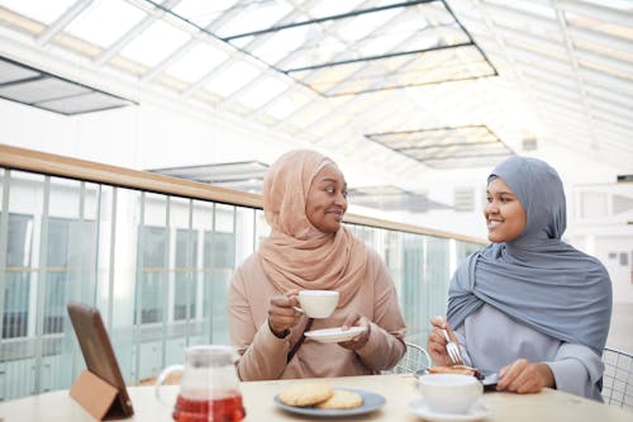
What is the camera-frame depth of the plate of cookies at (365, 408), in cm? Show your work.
Edge pixels: (273, 401), (386, 401)
Actual span across the view ~ 19.2 cm
Apparent span = 386 - 273 = 113 px
Focal length ~ 600 px
Distance = focal length * actual span / apparent span = 600 * 19.2 / 113 = 101.9 cm
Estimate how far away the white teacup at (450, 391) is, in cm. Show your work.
Edge pixels: (418, 391), (482, 392)
Actual span across the view ~ 10.2 cm
Apparent span = sqrt((482 - 418)**2 + (392 - 391)**2) = 64 px
Distance = focal length * actual span / apparent span = 600 * 10.2 / 64 = 95.6 cm
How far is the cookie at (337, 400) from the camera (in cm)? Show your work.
Edge pixels: (318, 404), (362, 404)
Actual span across the view ~ 7.5 cm
Apparent span = 362 - 318 = 44 px
Distance = focal length * actual span / apparent span = 600 * 7.5 / 44 = 102.3 cm
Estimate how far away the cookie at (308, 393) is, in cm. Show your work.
Edge pixels: (277, 397), (333, 392)
Actual span across the view ~ 9.7 cm
Apparent span = sqrt((333 - 277)**2 + (397 - 392)**2) = 56 px
Distance = focal length * actual span / apparent span = 600 * 9.7 / 56 = 103.9 cm
